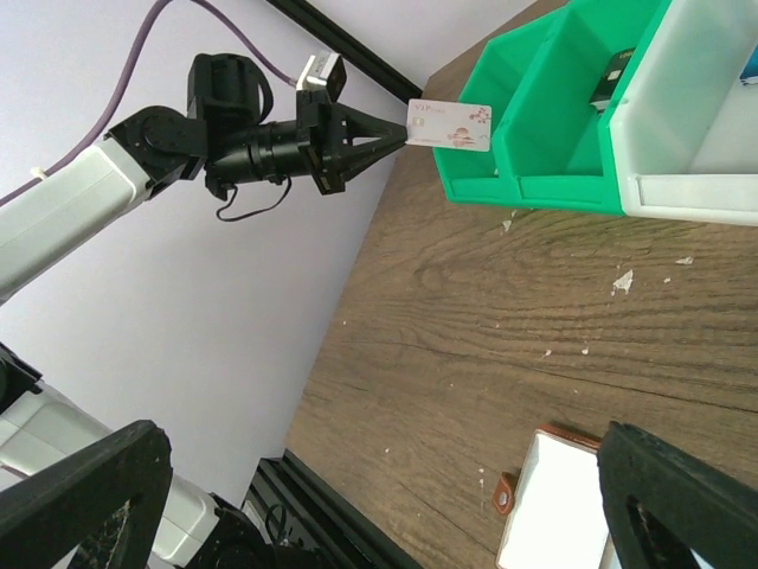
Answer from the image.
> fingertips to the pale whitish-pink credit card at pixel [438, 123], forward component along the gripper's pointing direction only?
Approx. 42.6 cm.
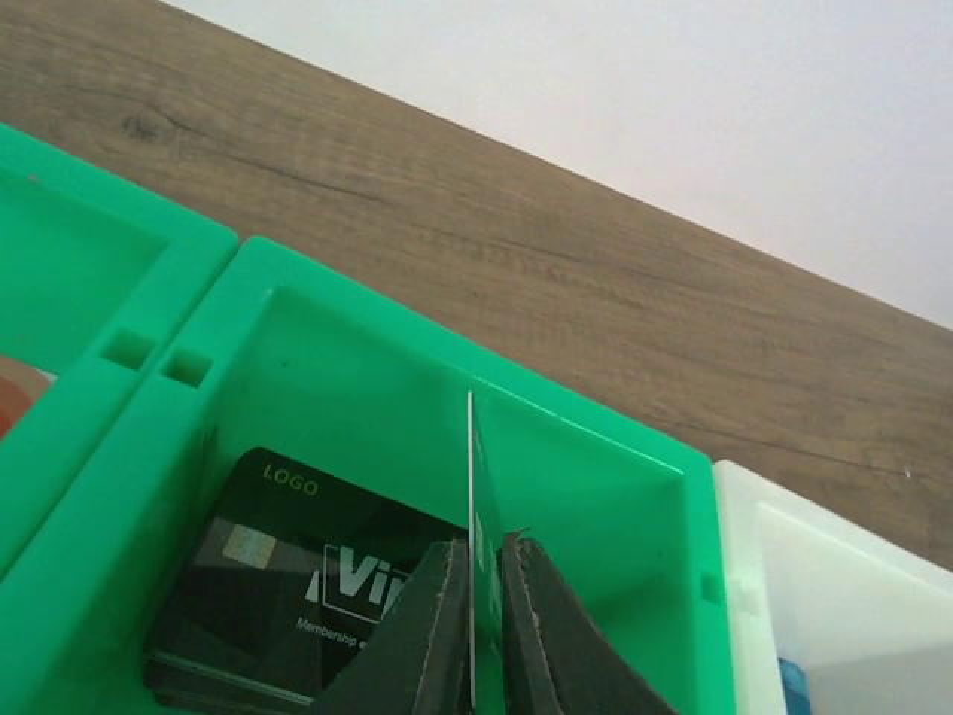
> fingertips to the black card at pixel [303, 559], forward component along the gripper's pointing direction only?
Approx. 4.2 cm.
